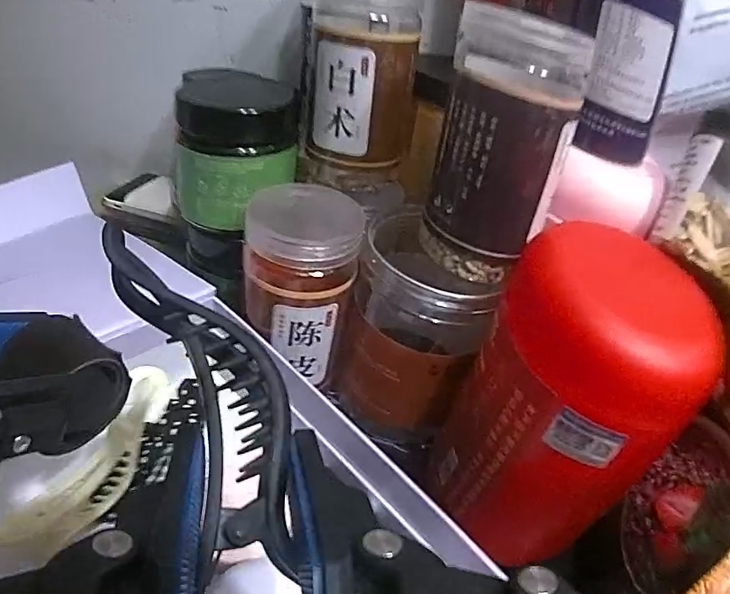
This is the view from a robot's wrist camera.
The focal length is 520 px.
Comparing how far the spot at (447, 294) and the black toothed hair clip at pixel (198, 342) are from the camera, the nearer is the black toothed hair clip at pixel (198, 342).
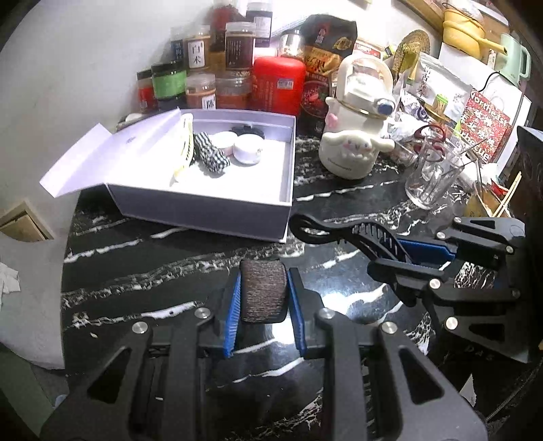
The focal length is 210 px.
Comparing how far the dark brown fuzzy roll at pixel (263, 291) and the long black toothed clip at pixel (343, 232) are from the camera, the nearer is the dark brown fuzzy roll.
